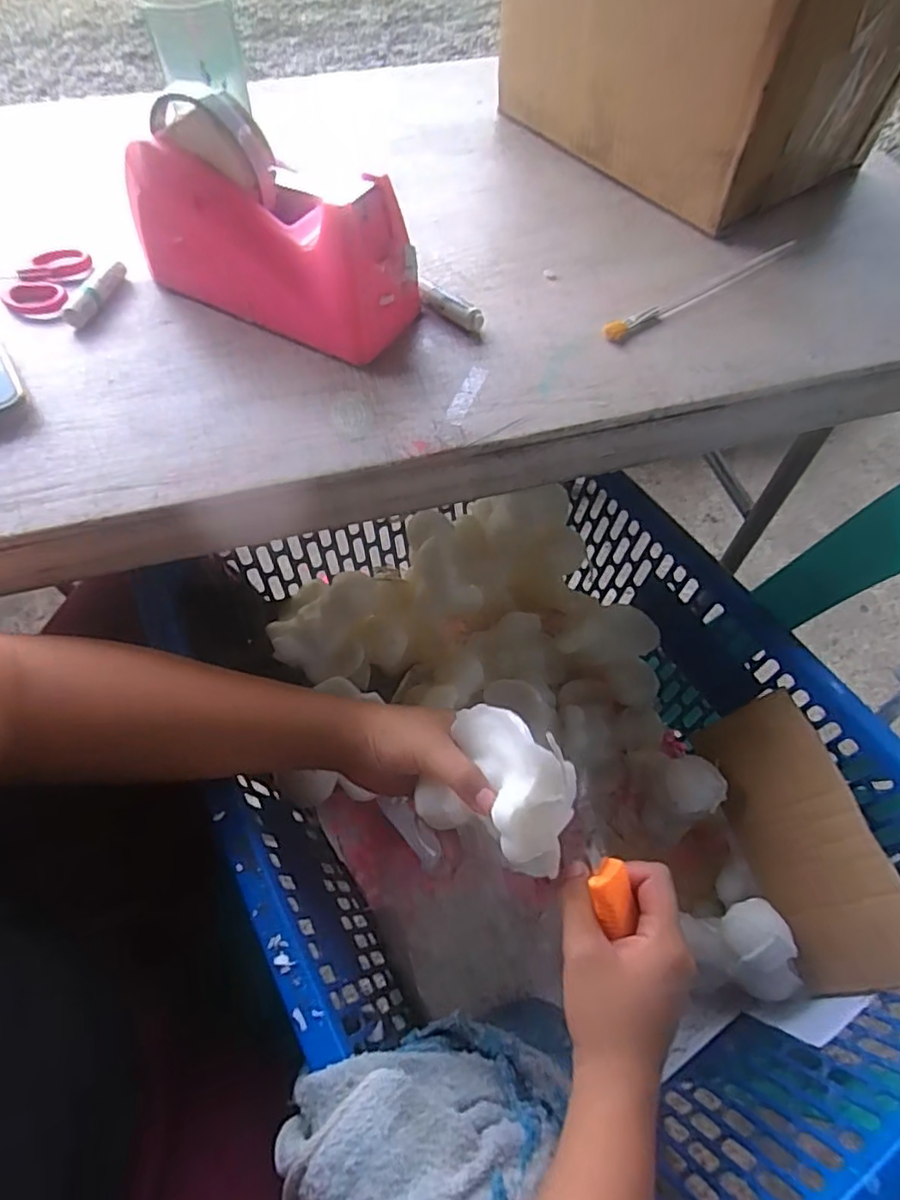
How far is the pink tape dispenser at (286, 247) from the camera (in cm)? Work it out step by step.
Edge pixels: (124, 156), (420, 311)
Physical span parallel to the image plane ≈ 21.5 cm
Apparent span = √((420 - 124)² + (311 - 156)²) = 334 px
Focal length ≈ 610 px
Depth = focal length · physical span / apparent span = 610 · 21.5 / 334 = 39.3 cm
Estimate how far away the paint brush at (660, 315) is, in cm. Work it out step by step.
Edge pixels: (602, 334), (794, 246)
Physical span parallel to the image plane ≈ 15.6 cm
Apparent span = √((794 - 602)² + (334 - 246)²) = 211 px
Depth = focal length · physical span / apparent span = 610 · 15.6 / 211 = 45.1 cm
